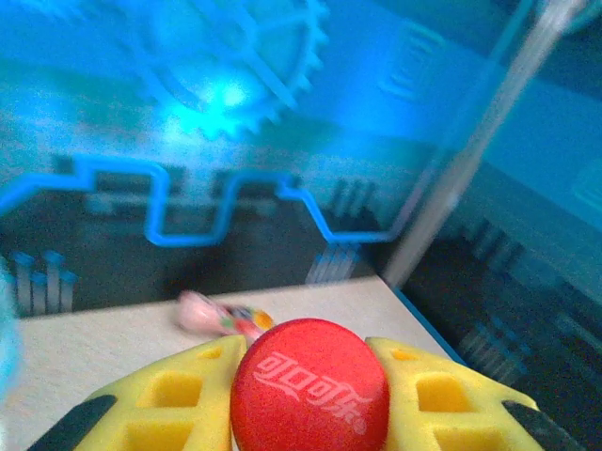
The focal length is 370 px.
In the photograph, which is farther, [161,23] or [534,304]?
[534,304]

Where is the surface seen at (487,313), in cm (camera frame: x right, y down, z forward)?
(42.7, 20.2, 83.1)

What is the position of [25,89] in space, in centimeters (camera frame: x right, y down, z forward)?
(-31.0, -15.3, 40.8)

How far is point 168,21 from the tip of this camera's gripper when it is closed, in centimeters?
47.0

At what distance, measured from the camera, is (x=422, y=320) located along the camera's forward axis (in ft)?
3.111

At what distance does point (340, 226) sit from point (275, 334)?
756mm

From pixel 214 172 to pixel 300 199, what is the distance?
0.190 metres

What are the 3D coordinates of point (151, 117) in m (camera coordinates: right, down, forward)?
(-0.201, -0.145, 0.492)

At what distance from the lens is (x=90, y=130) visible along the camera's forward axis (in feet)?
1.525

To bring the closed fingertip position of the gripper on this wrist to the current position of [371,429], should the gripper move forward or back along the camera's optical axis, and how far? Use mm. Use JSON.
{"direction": "back", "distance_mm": 34}

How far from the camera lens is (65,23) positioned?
1.284ft

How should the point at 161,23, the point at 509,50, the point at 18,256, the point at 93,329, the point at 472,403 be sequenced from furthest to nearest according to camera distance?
the point at 509,50, the point at 93,329, the point at 18,256, the point at 161,23, the point at 472,403

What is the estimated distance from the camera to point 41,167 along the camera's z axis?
0.463 metres

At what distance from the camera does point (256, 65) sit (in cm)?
51.8

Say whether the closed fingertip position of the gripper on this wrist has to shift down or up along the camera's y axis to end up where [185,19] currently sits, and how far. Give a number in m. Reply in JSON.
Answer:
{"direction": "up", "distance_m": 0.285}

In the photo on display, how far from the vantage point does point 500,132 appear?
80.1 centimetres

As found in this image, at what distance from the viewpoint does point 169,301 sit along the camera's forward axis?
70.6 centimetres

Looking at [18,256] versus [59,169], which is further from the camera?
[18,256]

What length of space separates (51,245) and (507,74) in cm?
90.8

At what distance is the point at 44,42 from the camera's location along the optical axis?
39.3 centimetres

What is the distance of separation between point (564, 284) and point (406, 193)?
0.363 meters

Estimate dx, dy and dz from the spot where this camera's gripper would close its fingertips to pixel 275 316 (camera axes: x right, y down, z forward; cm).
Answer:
(-5.6, 15.9, 68.2)

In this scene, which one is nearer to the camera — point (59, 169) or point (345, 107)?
point (59, 169)

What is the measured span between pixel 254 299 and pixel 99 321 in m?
0.300

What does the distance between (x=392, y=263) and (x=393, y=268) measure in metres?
0.014

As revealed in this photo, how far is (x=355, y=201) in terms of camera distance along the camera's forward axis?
795 millimetres

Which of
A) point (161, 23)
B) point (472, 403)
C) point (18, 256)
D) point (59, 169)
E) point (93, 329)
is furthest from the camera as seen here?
point (93, 329)
